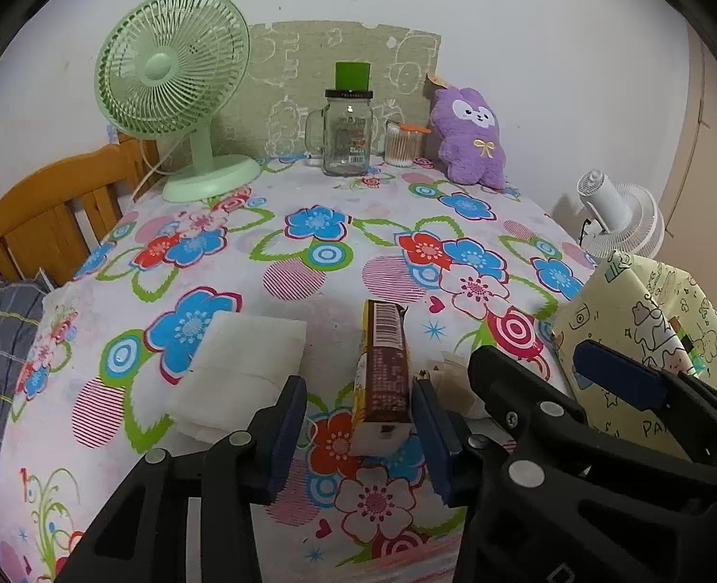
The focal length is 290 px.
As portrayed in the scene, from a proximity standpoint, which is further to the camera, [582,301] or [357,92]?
[357,92]

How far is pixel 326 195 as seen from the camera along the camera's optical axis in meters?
0.380

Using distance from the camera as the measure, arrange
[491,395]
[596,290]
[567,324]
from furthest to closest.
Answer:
[567,324] → [596,290] → [491,395]

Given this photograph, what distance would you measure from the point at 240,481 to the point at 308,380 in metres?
0.117

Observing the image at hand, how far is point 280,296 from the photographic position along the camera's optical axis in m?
0.232

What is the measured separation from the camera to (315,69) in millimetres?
422

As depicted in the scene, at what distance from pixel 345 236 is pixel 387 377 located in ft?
0.668

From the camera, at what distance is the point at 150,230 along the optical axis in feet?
1.013

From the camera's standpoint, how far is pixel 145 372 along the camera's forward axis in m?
0.165

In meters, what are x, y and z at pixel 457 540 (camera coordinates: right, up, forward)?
(0.048, -0.116, 0.095)

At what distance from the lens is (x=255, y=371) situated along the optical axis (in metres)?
0.148

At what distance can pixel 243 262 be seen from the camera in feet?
0.863

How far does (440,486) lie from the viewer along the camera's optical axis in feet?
0.218

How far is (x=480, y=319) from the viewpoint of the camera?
0.225 metres

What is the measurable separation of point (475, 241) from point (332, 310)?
195 millimetres

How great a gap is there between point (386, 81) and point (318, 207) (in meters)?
0.335

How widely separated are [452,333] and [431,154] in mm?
468

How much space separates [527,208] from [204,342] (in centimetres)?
49.5

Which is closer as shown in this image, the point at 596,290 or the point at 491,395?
the point at 491,395

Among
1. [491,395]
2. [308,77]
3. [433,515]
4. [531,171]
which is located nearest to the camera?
[491,395]

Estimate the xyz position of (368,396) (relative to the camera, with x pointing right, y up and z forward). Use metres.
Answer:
(0.004, -0.044, 0.117)

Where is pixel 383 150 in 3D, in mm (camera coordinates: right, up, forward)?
(52, 288, 545)

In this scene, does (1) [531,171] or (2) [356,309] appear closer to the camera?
(2) [356,309]
